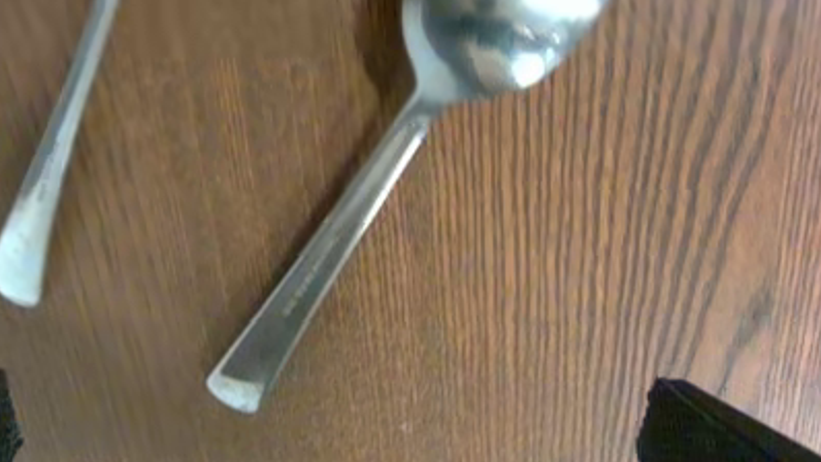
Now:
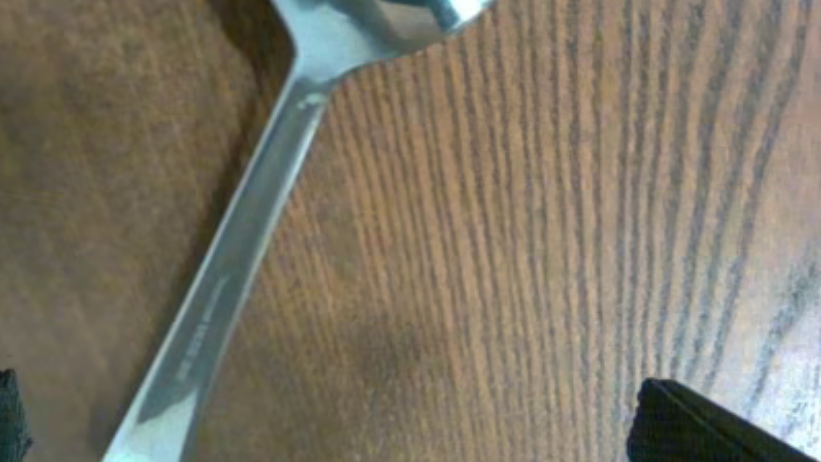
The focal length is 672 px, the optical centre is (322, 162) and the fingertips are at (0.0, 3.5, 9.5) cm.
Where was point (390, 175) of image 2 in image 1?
[463, 183]
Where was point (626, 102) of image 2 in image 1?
[638, 153]
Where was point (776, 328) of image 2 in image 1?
[737, 341]
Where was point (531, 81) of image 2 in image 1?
[571, 128]
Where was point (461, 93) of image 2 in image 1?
[521, 130]
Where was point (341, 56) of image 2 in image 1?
[444, 93]
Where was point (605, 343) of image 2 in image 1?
[606, 334]
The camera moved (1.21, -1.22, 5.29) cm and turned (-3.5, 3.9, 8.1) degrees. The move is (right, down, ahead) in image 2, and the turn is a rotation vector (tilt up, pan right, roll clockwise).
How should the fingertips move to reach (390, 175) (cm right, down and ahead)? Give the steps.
Match in image 1: (463, 183)
Lens distortion: small
Corrected for the turn = (463, 183) rotated by (3.5, -3.9, -8.1) degrees = (415, 125)
Parallax in y = 125 - 175 = -50 px
Pixels from centre = 125 - 162 = -37 px
Depth = (focal length * move down - pixels from centre * move ahead) / parallax = (672 * (-1.22) - (-37) * 5.29) / (-50) = (-819.84 - (-195.73)) / (-50) = -624.11 / (-50) = 12.5 cm
Right of the camera = (x - centre x) * depth / focal length = (390 - 322) * 12.5 / 672 = 1.3 cm
Down from the camera = (y - centre y) * depth / focal length = (175 - 162) * 12.5 / 672 = 0.2 cm
From the fingertips = (right, down, depth) - fingertips = (1.3, 0.2, 12.5) - (0.0, 3.5, 9.5) = (1.3, -3.3, 3.0) cm
Would the fingertips close on that exact spot? no
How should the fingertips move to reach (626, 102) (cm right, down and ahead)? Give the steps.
Match in image 1: (638, 153)
Lens distortion: small
Corrected for the turn = (638, 153) rotated by (3.5, -3.9, -8.1) degrees = (578, 73)
Parallax in x = 578 - 626 = -48 px
Pixels from centre = 578 - 322 = 256 px
Depth = (focal length * move right - pixels from centre * move ahead) / parallax = (672 * 1.21 - 256 * 5.29) / (-48) = (813.12 - 1354.24) / (-48) = -541.12 / (-48) = 11.3 cm
Right of the camera = (x - centre x) * depth / focal length = (626 - 322) * 11.3 / 672 = 5.1 cm
Down from the camera = (y - centre y) * depth / focal length = (102 - 162) * 11.3 / 672 = -1.0 cm
From the fingertips = (right, down, depth) - fingertips = (5.1, -1.0, 11.3) - (0.0, 3.5, 9.5) = (5.1, -4.5, 1.8) cm
Would the fingertips close on that exact spot? no
